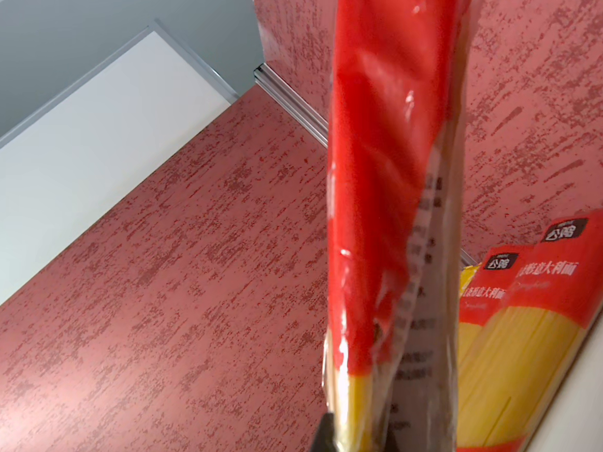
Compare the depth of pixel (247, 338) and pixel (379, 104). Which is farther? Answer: pixel (247, 338)
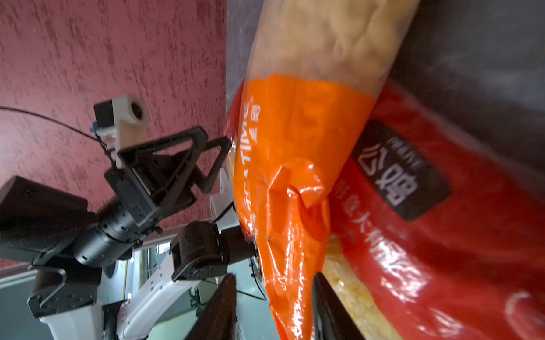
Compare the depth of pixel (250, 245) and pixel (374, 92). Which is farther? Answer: pixel (250, 245)
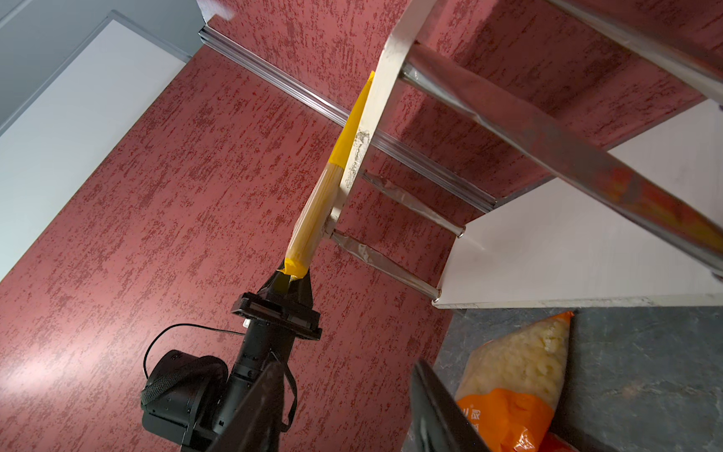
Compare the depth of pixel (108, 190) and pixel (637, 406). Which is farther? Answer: pixel (108, 190)
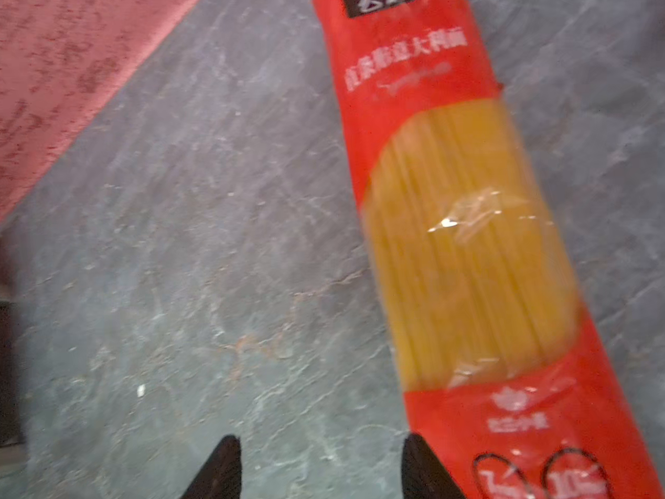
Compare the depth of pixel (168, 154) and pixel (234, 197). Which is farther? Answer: pixel (168, 154)
